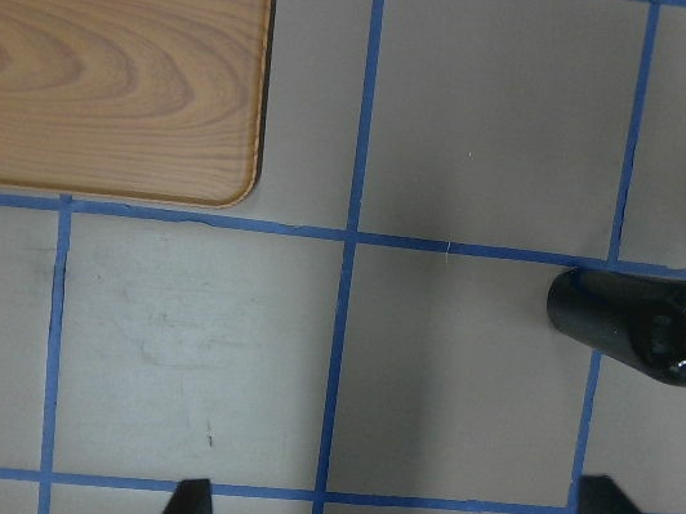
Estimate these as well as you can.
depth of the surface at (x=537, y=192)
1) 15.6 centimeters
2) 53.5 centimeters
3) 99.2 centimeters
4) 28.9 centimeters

2)

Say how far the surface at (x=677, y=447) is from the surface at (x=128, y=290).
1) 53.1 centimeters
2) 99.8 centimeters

1)

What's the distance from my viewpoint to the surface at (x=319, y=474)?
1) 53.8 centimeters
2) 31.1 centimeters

1)

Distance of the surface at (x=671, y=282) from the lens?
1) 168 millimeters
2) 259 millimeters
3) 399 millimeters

3)

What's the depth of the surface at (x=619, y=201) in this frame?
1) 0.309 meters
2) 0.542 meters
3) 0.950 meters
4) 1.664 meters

2)

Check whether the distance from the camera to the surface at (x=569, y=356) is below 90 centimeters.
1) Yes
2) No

1)

